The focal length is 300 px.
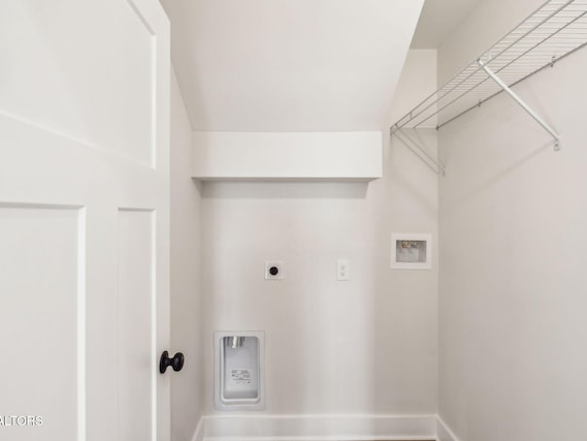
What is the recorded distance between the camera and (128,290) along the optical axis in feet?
2.10

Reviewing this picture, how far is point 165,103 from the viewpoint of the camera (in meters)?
0.84

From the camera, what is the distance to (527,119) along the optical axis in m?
1.11

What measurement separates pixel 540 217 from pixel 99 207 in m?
1.33

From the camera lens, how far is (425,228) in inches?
69.1

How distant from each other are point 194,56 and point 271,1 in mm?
365

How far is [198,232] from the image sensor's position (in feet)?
5.16

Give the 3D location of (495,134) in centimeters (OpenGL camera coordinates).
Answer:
(84, 36, -128)

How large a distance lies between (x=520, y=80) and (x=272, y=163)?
1.01 meters

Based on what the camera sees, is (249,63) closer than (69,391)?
No

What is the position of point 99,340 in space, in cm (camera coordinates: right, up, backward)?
(-36, -22, -53)

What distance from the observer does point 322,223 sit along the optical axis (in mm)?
1702

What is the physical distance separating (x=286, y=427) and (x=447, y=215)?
147 centimetres

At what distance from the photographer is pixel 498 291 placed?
128 cm

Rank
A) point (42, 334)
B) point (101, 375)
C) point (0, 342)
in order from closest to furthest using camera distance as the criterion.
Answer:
point (0, 342)
point (42, 334)
point (101, 375)

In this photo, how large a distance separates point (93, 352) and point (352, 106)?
1.31 meters

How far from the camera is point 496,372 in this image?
1291 mm

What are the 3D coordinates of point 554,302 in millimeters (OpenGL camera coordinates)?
(856, -268, -1020)

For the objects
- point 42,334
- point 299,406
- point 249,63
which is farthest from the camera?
point 299,406

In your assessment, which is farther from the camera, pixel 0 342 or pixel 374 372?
pixel 374 372

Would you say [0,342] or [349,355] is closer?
[0,342]

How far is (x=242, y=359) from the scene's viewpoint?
1.70m

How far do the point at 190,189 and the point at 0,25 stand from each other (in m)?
1.10
